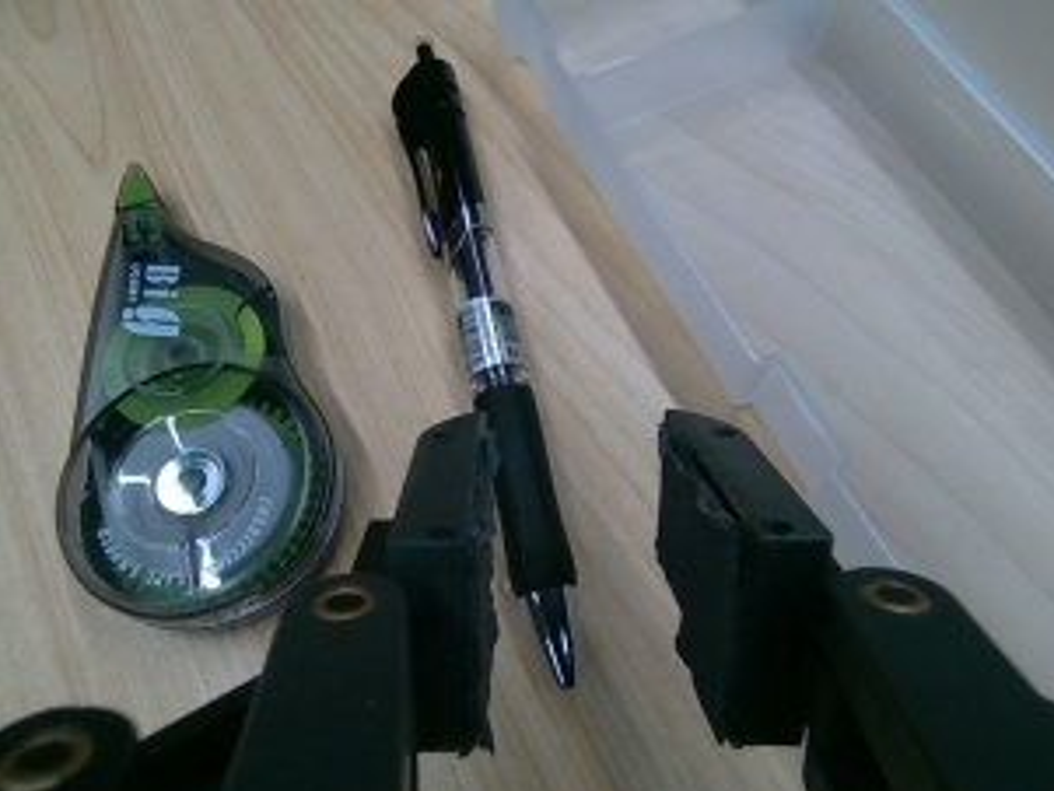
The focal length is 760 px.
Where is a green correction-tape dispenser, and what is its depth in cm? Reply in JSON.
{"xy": [197, 498], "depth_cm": 13.2}
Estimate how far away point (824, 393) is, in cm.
15.0
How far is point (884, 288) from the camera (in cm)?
15.9
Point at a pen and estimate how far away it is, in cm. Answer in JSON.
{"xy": [425, 103], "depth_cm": 17.2}
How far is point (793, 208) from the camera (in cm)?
16.7
